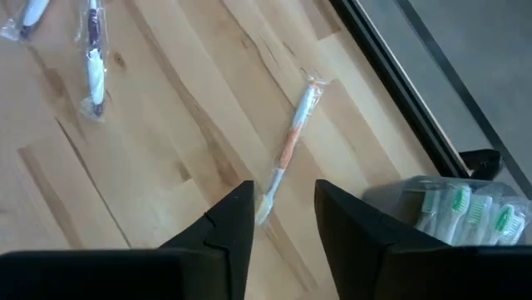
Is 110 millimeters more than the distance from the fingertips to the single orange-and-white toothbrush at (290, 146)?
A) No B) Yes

A

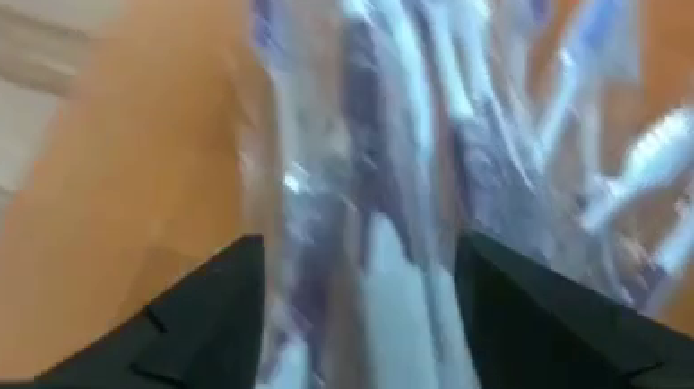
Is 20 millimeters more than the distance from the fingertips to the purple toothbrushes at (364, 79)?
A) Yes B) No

B

